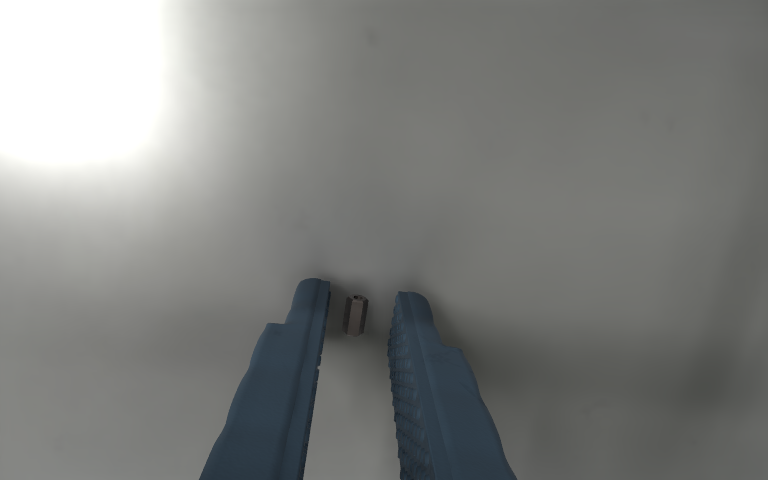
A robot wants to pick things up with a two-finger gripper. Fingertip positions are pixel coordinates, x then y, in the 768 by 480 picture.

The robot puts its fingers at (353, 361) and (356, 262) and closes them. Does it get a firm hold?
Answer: Yes

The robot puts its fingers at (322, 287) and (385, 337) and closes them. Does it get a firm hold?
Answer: No

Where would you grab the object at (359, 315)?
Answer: [[312, 311], [395, 314]]

